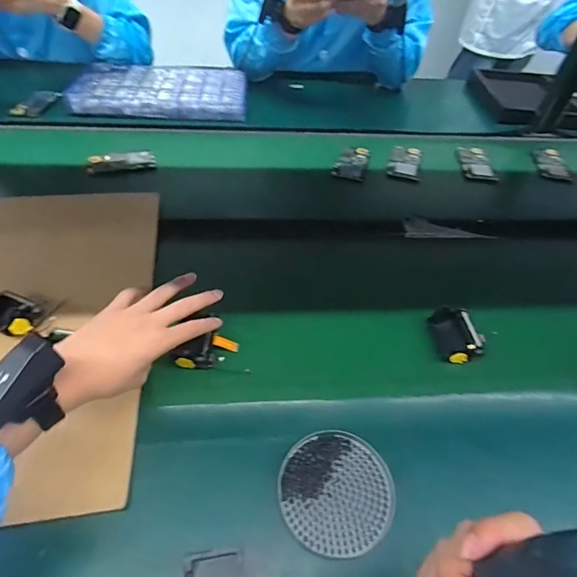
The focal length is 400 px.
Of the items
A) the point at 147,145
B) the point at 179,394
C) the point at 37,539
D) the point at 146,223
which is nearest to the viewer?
the point at 37,539

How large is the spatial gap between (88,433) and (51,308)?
215 mm

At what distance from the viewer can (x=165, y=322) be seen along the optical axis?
16.94 inches

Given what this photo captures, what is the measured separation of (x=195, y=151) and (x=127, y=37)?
12.74 inches

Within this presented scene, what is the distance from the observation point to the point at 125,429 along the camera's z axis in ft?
1.40

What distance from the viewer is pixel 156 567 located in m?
0.39

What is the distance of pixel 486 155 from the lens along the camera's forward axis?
0.88 meters

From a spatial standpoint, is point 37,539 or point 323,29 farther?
point 323,29

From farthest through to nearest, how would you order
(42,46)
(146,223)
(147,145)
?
1. (42,46)
2. (147,145)
3. (146,223)

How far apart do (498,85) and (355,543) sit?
3.736 ft

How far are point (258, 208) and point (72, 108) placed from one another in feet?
1.50

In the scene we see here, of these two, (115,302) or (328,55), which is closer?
(115,302)

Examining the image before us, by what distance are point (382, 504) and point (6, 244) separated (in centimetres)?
62.4

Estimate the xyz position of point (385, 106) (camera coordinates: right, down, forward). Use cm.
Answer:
(28.0, -52.8, 115.6)

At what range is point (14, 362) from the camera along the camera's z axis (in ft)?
0.97

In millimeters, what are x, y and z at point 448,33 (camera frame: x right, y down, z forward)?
(741, -1181, 1846)

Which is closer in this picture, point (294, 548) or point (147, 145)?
point (294, 548)

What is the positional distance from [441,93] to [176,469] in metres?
1.24

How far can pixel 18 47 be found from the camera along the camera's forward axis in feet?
3.33

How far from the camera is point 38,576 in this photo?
1.179 ft

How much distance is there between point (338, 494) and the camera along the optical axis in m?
0.41

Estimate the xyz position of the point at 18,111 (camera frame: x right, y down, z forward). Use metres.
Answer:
(-0.587, -0.386, 0.869)

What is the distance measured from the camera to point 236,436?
1.482ft
